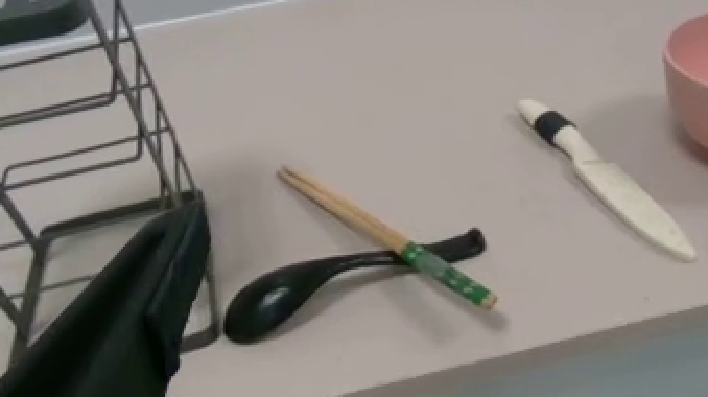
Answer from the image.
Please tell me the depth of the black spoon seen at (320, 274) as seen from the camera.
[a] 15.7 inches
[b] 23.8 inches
[a] 15.7 inches
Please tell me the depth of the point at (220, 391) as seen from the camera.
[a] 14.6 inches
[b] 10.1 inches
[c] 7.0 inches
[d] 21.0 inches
[a] 14.6 inches
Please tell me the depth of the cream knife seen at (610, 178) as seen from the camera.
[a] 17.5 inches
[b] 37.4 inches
[a] 17.5 inches
